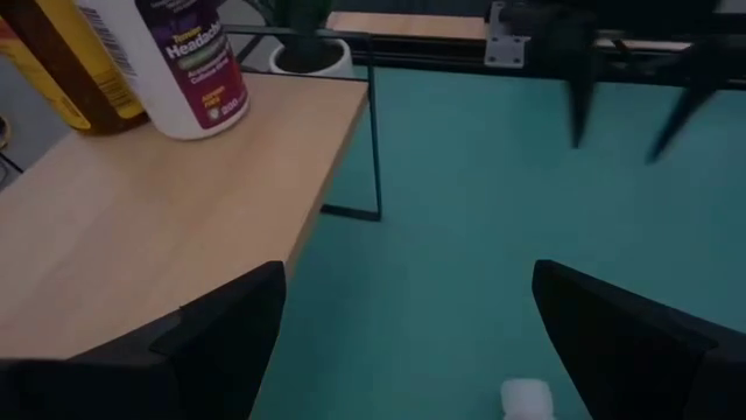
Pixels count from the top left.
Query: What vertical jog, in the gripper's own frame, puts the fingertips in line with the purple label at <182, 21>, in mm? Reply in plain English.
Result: The up/down offset of the purple label at <182, 21> from the tool axis, in gripper coordinates, is 82 mm up.
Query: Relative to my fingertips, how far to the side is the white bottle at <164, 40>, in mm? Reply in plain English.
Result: To be in line with the white bottle at <164, 40>, the fingertips should slide 119 mm left.
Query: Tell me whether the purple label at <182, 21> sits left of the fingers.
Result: Yep
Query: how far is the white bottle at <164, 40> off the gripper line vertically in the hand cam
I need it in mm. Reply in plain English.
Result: To line the gripper up with the white bottle at <164, 40> in its own frame, it must move 73 mm up.
